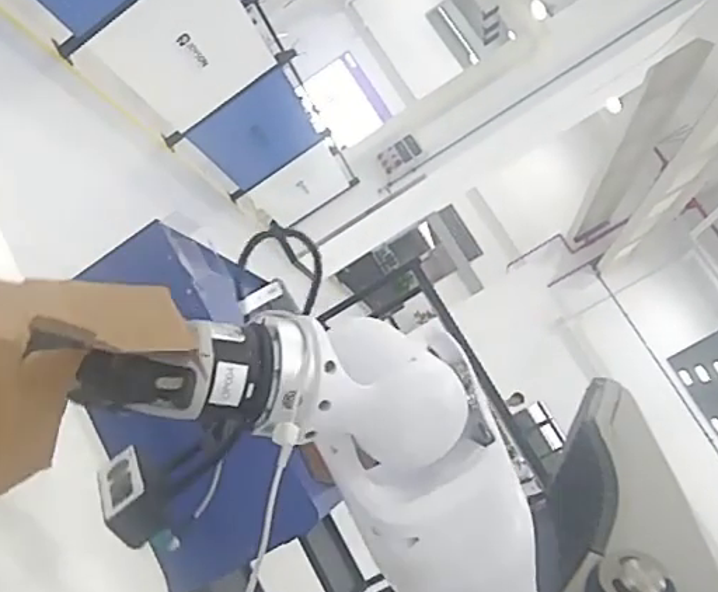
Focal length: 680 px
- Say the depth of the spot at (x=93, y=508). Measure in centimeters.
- About 59 centimeters
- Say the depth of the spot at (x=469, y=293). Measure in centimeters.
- About 771 centimeters
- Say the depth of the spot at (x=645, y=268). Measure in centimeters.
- About 791 centimeters
